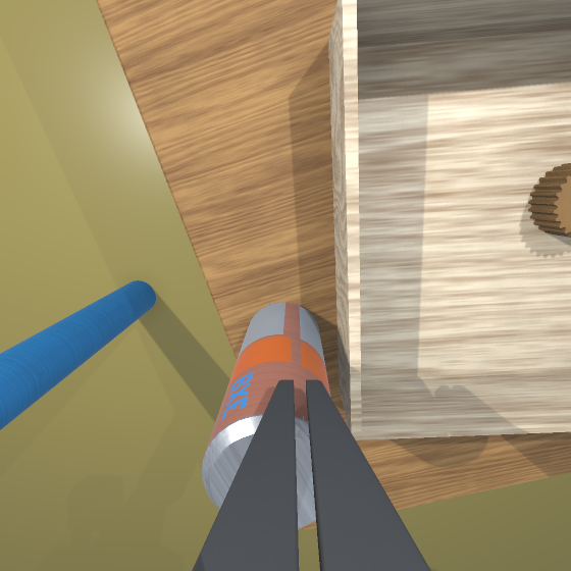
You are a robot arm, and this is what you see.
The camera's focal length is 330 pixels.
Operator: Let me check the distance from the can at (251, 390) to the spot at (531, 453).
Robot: approximately 10.7 inches
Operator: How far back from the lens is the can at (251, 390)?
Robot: approximately 5.3 inches
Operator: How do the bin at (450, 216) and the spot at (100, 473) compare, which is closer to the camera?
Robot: the bin at (450, 216)
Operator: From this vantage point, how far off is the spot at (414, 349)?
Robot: approximately 9.7 inches
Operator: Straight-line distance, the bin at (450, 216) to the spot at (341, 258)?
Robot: approximately 3.3 inches
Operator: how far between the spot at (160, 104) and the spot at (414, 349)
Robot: approximately 9.4 inches
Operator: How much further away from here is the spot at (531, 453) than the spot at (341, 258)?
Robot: approximately 2.8 inches
